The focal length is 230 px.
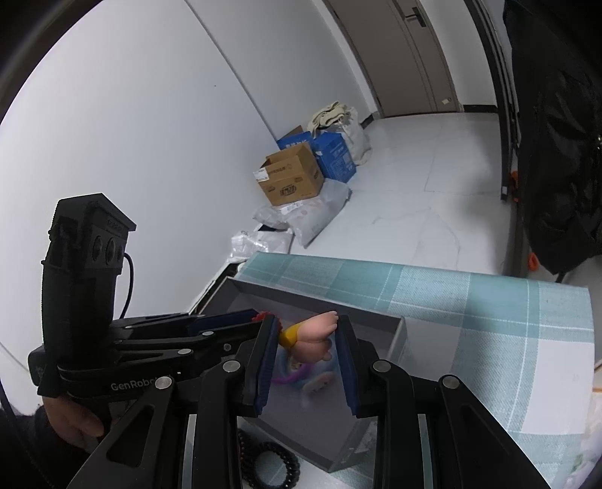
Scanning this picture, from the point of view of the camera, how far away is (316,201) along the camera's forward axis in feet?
3.371

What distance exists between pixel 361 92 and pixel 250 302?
2384mm

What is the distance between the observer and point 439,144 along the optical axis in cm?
118.3

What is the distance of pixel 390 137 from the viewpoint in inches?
59.83

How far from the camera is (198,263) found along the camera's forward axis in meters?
0.973

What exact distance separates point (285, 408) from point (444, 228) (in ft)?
2.705

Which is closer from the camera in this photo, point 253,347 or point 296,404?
point 253,347

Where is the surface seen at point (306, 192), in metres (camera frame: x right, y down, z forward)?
(-0.003, -0.318, 1.035)

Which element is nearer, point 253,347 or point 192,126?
point 253,347

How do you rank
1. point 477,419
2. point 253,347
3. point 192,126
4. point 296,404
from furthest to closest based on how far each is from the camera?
point 192,126 → point 296,404 → point 253,347 → point 477,419

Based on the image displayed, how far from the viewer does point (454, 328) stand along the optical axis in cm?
15.5

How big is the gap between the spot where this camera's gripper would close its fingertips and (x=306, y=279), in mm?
144

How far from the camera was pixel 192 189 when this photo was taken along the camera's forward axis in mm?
890

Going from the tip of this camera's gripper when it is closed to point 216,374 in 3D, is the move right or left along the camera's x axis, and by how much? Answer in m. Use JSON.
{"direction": "left", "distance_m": 0.034}

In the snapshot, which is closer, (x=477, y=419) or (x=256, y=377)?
(x=477, y=419)

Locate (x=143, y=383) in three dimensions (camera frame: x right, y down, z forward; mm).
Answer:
(-72, 54, 73)

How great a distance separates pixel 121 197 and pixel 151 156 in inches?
8.05

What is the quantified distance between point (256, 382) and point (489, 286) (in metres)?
0.200

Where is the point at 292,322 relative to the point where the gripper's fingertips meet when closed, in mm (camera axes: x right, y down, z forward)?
(-16, 21, 84)

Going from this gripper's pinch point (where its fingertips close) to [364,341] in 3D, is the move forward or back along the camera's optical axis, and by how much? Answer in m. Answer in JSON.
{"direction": "back", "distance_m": 0.032}

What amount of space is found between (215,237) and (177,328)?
942mm

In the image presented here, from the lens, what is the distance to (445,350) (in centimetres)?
14.7

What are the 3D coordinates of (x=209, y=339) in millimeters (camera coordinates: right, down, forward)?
(-54, 43, 116)

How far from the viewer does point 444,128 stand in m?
1.314

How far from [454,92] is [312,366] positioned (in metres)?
2.345

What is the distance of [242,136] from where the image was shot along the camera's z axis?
1020 millimetres

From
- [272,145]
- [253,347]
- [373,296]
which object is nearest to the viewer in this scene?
[253,347]
